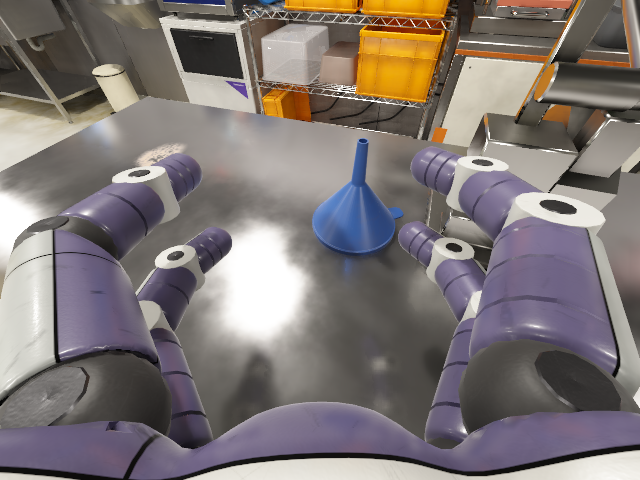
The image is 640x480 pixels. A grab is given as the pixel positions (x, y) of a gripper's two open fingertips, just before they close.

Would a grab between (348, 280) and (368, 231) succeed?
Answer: No

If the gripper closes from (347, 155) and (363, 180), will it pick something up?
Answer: Yes

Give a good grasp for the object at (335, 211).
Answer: [[332, 178], [384, 158]]

